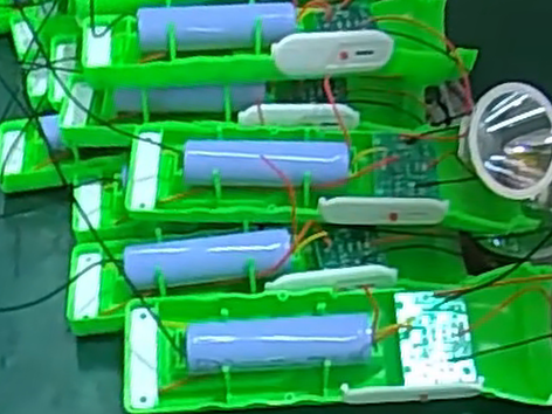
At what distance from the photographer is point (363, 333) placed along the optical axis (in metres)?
0.32

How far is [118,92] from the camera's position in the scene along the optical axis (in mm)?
382

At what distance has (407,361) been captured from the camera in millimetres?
325

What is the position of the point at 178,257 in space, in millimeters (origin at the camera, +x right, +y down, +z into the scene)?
(-39, 20, 357)

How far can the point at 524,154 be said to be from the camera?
1.149 feet

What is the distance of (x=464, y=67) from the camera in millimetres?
380

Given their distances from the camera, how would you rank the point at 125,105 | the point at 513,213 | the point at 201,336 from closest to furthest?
the point at 201,336
the point at 513,213
the point at 125,105

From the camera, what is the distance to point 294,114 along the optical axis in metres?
0.38

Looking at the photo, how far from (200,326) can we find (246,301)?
0.02 meters

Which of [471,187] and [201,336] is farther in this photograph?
[471,187]

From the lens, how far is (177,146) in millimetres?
367

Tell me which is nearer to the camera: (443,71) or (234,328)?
(234,328)

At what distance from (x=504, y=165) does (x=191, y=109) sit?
0.14 m

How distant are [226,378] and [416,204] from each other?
3.95 inches

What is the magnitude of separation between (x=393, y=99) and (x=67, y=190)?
158 millimetres

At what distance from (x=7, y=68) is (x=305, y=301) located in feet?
0.92

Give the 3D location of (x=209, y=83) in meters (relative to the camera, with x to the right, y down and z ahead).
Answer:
(-0.028, -0.053, 0.381)

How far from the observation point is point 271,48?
1.215 ft

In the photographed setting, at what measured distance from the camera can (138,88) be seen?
380 millimetres

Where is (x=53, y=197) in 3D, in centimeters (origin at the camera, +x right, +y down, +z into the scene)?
(-10.5, -0.5, 41.9)

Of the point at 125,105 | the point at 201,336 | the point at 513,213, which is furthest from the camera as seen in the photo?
the point at 125,105

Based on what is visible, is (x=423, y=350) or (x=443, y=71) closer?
(x=423, y=350)

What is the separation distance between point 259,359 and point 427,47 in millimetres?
152
